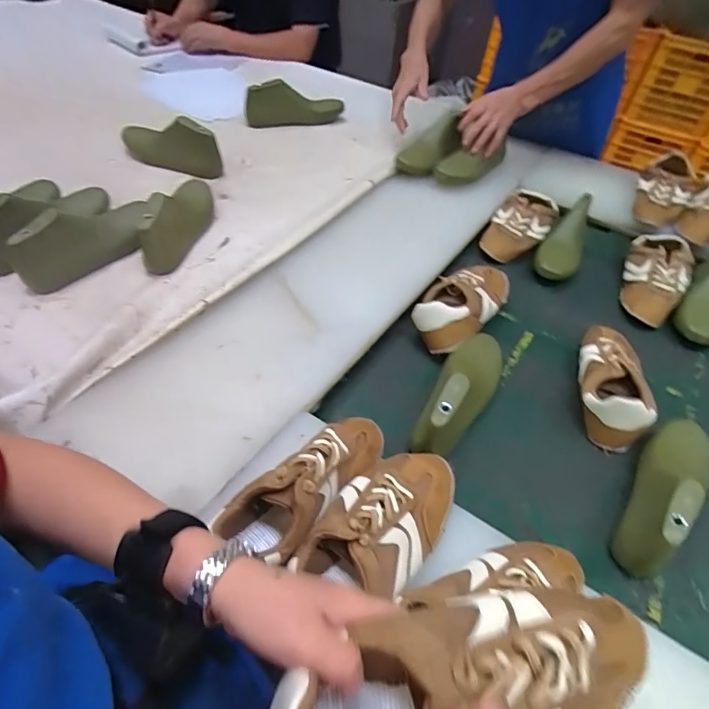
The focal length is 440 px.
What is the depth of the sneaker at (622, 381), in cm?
66.9
